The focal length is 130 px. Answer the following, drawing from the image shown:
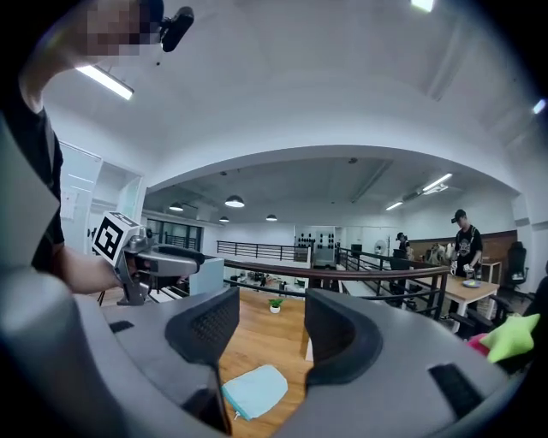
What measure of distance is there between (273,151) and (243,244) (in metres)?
6.17

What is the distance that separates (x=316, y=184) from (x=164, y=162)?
14.710 feet

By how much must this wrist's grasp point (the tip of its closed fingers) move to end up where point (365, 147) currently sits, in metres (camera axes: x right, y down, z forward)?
(0.886, -0.791, 0.875)

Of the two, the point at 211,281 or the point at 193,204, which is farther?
the point at 193,204

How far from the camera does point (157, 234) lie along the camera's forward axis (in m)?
4.52

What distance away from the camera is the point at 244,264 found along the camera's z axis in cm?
122.4

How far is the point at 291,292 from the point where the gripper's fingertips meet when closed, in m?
1.13

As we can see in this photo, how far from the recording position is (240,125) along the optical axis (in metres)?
1.44

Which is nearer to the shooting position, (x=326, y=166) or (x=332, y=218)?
(x=326, y=166)

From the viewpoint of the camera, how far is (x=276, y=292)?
3.598 ft

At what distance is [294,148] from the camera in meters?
1.16

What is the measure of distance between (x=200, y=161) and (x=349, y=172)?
4.00 metres

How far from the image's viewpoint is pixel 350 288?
3.35 metres

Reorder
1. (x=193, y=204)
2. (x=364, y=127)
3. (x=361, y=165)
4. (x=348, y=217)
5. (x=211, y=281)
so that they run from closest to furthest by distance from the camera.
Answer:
(x=211, y=281), (x=364, y=127), (x=361, y=165), (x=193, y=204), (x=348, y=217)

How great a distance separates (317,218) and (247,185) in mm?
3622

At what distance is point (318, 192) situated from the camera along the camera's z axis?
203.68 inches

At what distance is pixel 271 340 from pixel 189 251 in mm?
559

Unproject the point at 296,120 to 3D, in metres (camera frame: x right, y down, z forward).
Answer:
(0.260, -1.177, 1.217)

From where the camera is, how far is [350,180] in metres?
3.95

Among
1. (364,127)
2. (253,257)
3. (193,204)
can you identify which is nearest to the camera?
(364,127)

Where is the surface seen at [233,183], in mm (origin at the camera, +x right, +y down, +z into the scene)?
(-1544, -1560, 4703)

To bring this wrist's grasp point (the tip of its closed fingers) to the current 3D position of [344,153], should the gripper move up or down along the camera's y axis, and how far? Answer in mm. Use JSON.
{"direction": "up", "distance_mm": 776}

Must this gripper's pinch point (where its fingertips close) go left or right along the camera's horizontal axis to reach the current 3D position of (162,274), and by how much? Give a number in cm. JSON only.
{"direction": "left", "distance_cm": 16.5}

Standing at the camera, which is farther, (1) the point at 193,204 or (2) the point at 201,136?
(1) the point at 193,204

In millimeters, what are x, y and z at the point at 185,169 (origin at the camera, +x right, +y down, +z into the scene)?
(-1324, -818, 1636)

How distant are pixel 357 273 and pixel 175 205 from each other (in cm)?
526.9

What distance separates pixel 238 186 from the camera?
497.4cm
